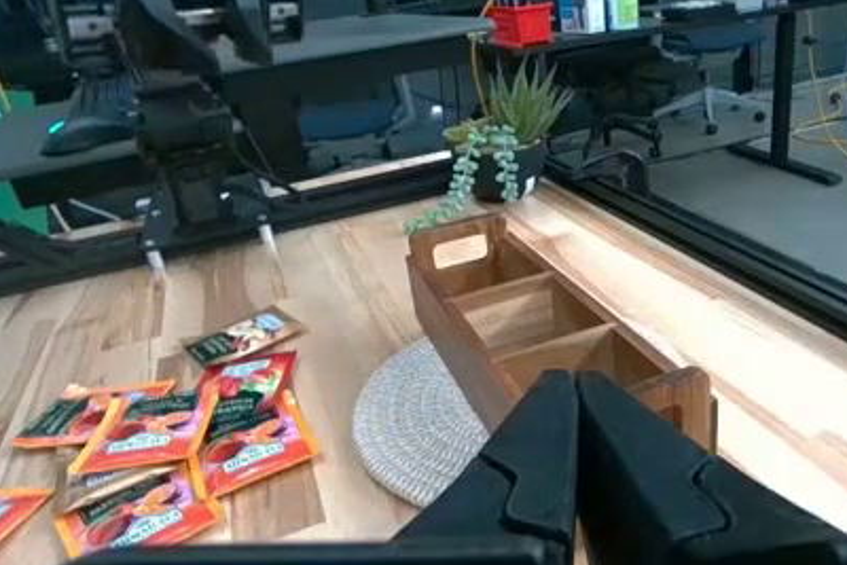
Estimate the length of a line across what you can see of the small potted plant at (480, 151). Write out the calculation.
Real size ≈ 10.7 cm
Endpoints: (445, 136), (538, 175)
Size in the image = sqrt((538 - 445)^2 + (175 - 136)^2) = 101 px
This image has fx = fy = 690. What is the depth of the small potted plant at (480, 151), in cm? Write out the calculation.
Distance = focal length * real size / size in the image = 690 * 10.7 / 101 = 73.1 cm
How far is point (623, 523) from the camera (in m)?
0.073
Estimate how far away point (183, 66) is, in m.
0.482
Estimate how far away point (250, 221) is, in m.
0.699
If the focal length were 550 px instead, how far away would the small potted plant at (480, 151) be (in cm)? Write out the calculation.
Distance = focal length * real size / size in the image = 550 * 10.7 / 101 = 58.3 cm
